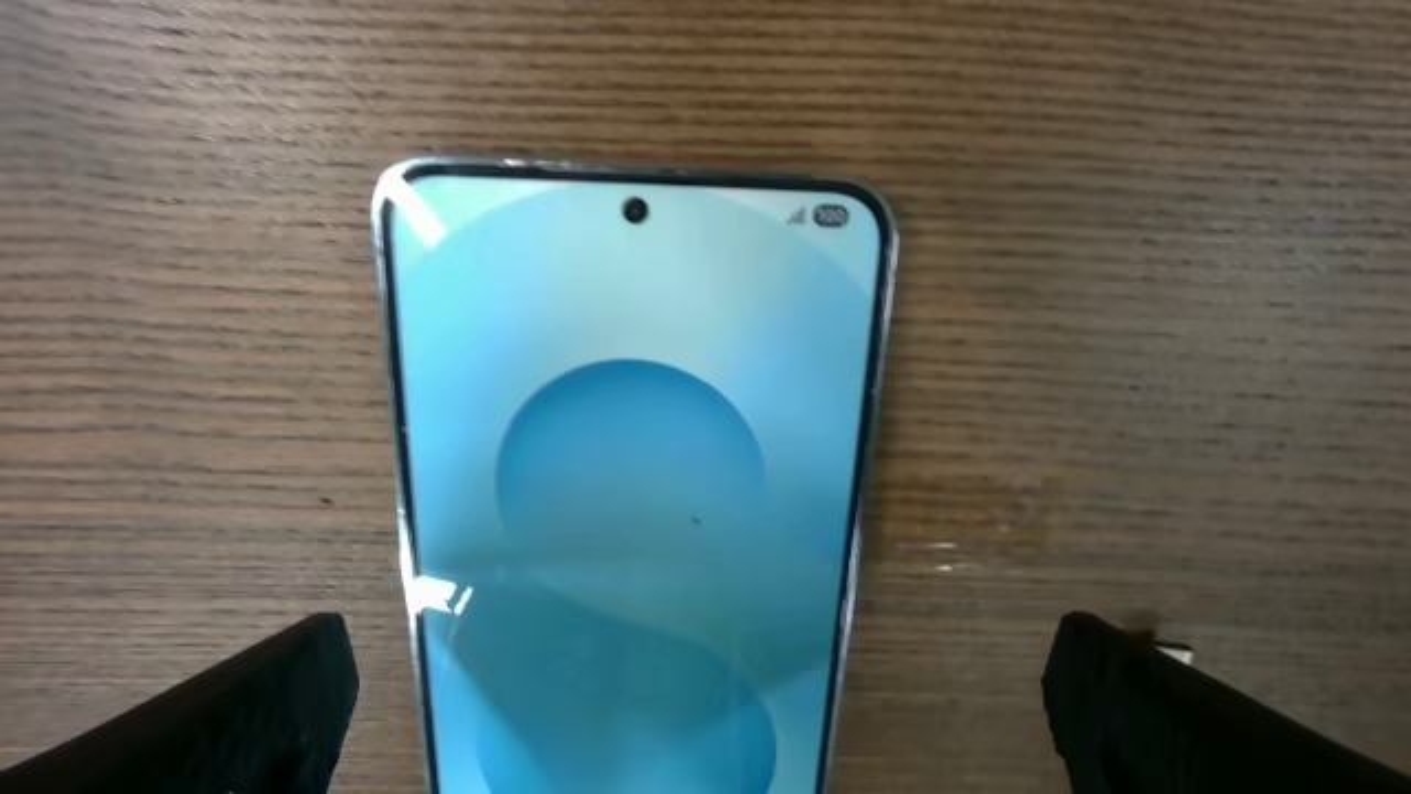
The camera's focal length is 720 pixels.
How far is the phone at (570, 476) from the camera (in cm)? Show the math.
Real size: about 7.0 cm
Edge pixels: (400, 476), (863, 476)
Size in pixels = 863 - 400 = 463 px
Depth = focal length * real size / size in pixels = 720 * 7.0 / 463 = 10.9 cm
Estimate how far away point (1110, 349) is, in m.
0.112
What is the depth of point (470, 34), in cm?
9.6
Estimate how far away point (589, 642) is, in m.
0.116
